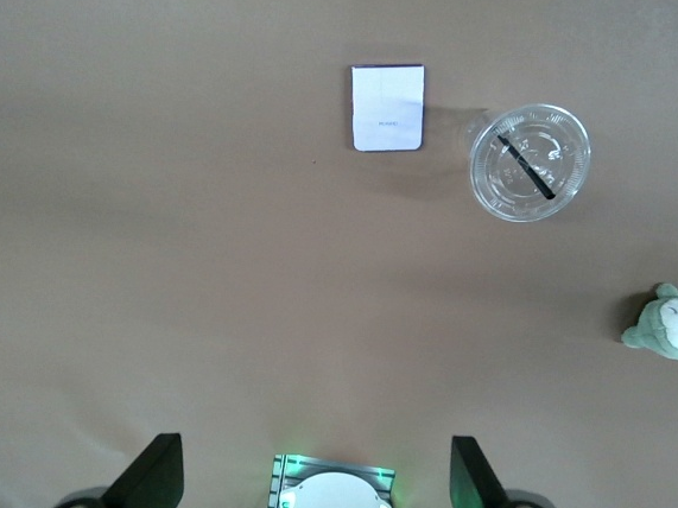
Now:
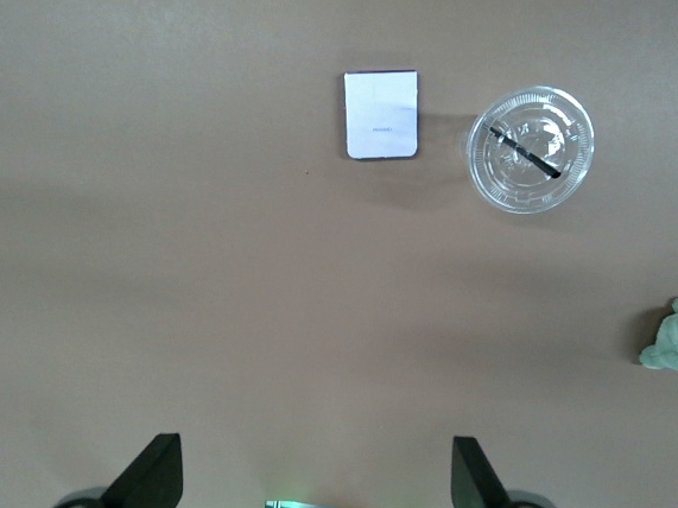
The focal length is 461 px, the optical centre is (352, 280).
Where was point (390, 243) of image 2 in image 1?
[392, 230]
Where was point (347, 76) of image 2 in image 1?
[354, 70]
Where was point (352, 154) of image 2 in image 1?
[358, 147]
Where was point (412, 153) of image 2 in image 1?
[417, 146]
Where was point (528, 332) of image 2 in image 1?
[520, 313]
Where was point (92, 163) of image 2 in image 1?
[103, 149]
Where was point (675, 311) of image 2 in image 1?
[657, 297]
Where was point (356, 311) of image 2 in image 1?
[359, 291]
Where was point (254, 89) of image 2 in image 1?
[262, 80]
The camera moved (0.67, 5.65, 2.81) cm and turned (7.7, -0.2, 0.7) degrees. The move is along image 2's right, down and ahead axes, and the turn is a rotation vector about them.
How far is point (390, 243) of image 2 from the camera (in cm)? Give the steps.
Match in image 1: (392, 230)
Lens distortion: small
With the camera's turn undone = (392, 230) rotated by (-7.7, 0.2, -0.7) degrees = (393, 292)
Shift in y = 292 - 243 = 49 px
Pixels from centre = 292 - 280 = 12 px
Depth = (focal length * move down - pixels from centre * move ahead) / shift = (461 * 5.65 - 12 * 2.81) / 49 = (2604.65 - 33.72) / 49 = 2570.93 / 49 = 52.5 cm
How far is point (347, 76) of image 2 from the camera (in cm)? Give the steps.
Match in image 1: (354, 70)
Lens distortion: small
With the camera's turn undone = (354, 70) rotated by (-7.7, 0.2, -0.7) degrees = (353, 141)
Shift in y = 141 - 76 = 65 px
Pixels from centre = 141 - 280 = -139 px
Depth = (focal length * move down - pixels from centre * move ahead) / shift = (461 * 5.65 - (-139) * 2.81) / 65 = (2604.65 - (-390.59)) / 65 = 2995.24 / 65 = 46.1 cm
